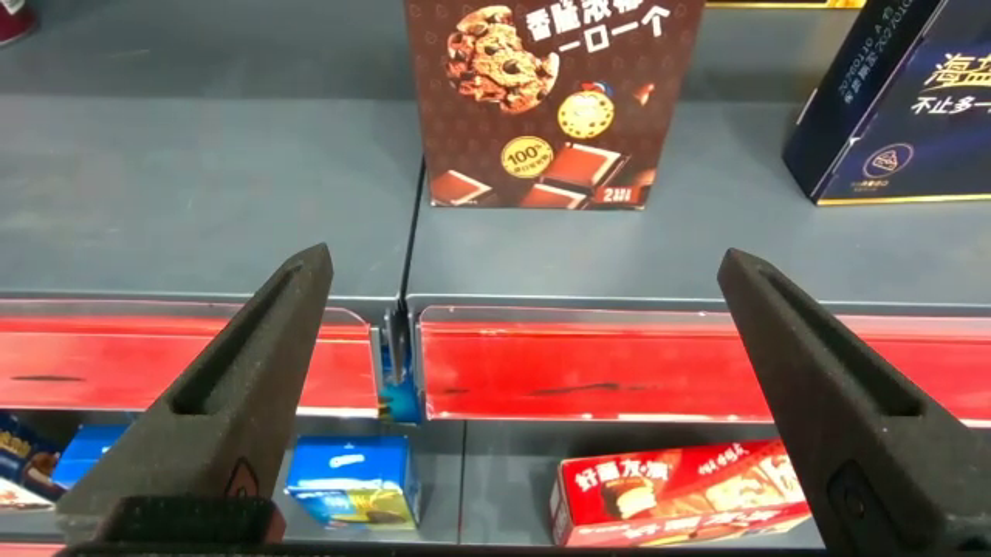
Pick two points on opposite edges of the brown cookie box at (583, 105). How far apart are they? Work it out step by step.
Real size: about 8.8 cm
Edges: (420, 105), (672, 105)
Apparent size = 672 - 420 = 252 px
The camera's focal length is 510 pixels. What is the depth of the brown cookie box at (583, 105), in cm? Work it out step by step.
Distance = focal length * real size / apparent size = 510 * 8.8 / 252 = 17.8 cm
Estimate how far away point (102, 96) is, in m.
0.27
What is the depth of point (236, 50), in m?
0.29
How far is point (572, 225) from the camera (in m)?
0.20
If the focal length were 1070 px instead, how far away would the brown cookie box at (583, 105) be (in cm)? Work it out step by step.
Distance = focal length * real size / apparent size = 1070 * 8.8 / 252 = 37.4 cm
